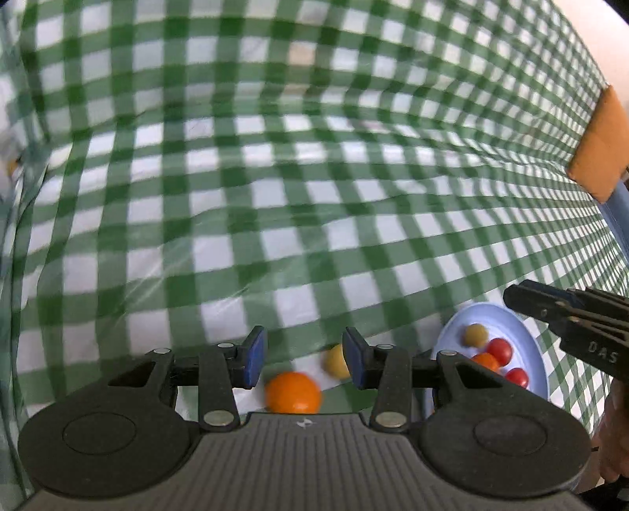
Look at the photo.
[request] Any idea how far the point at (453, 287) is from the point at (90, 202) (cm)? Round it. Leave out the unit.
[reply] 39
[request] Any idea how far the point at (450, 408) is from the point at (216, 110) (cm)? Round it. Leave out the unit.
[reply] 37
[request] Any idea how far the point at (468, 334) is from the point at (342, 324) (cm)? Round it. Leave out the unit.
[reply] 13
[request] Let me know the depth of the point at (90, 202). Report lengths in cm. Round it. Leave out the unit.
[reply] 22
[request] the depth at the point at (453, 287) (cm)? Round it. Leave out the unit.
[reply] 29
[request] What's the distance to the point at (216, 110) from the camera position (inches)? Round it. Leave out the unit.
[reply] 12
